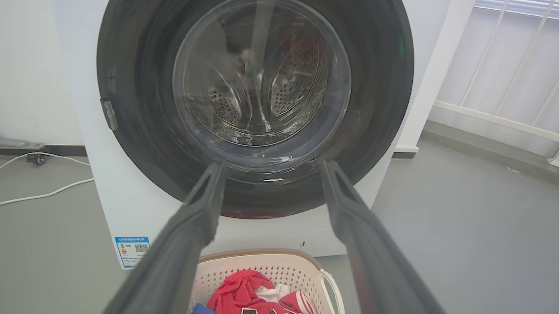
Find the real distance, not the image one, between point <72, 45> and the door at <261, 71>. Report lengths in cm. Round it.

28 centimeters.

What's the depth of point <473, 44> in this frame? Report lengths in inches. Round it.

57 inches.

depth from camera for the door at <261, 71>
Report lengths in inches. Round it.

17 inches.

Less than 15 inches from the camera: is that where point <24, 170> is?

No.

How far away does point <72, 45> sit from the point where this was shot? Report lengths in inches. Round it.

13 inches.

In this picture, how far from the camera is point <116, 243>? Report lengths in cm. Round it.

54 centimeters.

